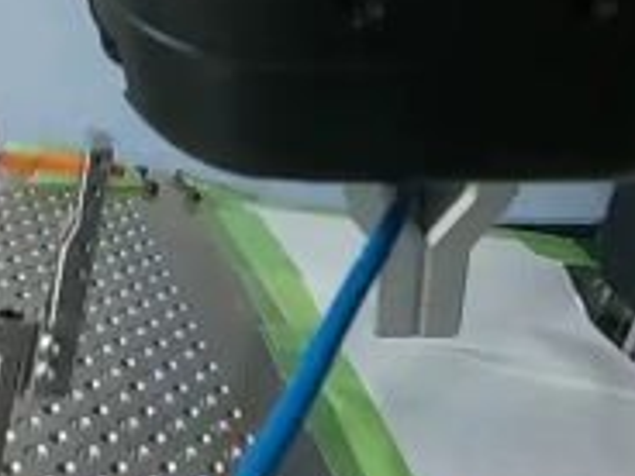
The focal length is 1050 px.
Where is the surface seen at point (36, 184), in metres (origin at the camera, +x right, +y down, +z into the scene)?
(-0.174, -0.033, 0.654)

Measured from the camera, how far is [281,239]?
684 mm

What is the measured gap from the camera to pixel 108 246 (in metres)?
0.596

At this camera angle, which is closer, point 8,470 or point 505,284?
point 8,470

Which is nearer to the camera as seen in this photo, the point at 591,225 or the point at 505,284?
the point at 505,284

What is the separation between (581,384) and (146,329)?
0.936 ft

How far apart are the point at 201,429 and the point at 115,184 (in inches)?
11.15

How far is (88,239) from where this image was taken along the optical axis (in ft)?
0.783

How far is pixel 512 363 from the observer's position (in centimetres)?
63.6

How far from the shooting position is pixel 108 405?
0.446 m

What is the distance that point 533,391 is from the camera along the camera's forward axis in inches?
24.07

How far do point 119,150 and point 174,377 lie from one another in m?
0.339

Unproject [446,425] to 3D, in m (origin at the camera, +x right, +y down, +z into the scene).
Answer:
(0.065, 0.094, 0.521)

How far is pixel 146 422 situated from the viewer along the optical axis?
0.443 metres

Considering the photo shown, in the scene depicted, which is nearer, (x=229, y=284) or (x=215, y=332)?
(x=215, y=332)

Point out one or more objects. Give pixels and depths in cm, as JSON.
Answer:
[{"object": "two-pronged clip", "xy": [8, 336], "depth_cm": 24.1}]

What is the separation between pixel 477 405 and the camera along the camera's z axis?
0.560 metres

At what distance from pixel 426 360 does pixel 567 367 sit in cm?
13.2
